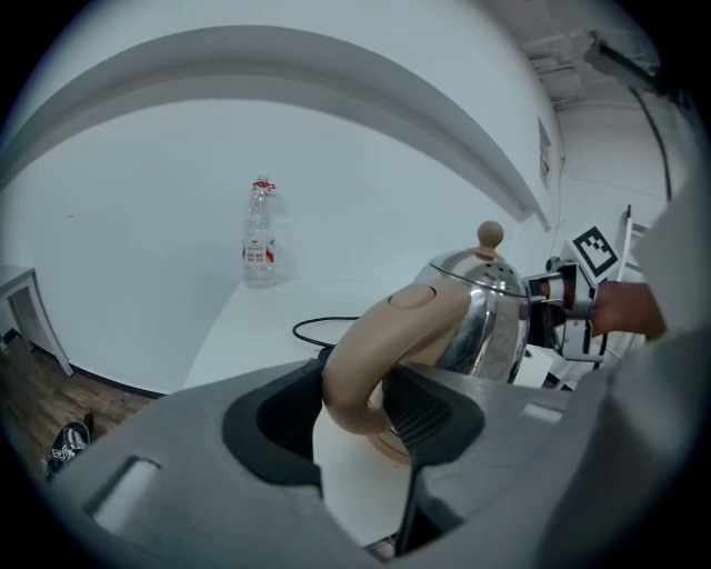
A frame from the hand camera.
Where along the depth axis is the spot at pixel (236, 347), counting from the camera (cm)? 24.7 centimetres
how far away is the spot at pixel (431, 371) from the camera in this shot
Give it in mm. 74 millimetres
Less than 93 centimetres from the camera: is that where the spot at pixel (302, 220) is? yes
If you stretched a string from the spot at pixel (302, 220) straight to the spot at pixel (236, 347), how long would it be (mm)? 391 millimetres
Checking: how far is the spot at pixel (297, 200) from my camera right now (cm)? 45.7 centimetres
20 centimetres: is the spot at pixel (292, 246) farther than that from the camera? yes
